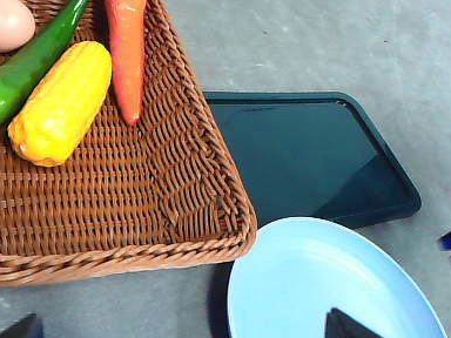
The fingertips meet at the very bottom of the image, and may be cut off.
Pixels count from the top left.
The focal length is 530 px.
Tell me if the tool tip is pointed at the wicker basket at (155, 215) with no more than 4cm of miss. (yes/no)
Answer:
No.
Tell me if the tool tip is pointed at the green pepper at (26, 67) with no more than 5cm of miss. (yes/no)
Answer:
No.
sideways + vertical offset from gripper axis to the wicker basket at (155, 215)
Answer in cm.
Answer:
2.4 to the left, then 8.3 down
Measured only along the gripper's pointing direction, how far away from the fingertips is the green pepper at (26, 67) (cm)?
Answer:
29.3
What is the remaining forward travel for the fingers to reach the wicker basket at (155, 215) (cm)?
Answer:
27.0
